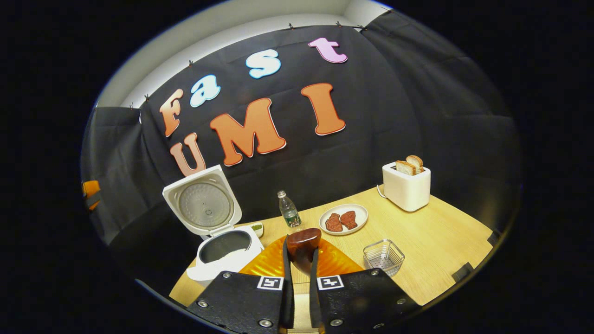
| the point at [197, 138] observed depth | 68.1 cm |
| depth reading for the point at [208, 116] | 65.0 cm |
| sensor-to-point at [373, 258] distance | 27.2 cm |
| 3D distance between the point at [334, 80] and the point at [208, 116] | 70.8 cm |
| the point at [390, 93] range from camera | 61.7 cm |
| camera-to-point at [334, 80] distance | 61.6 cm |
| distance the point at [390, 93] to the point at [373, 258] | 89.0 cm |
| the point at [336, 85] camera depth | 62.4 cm |
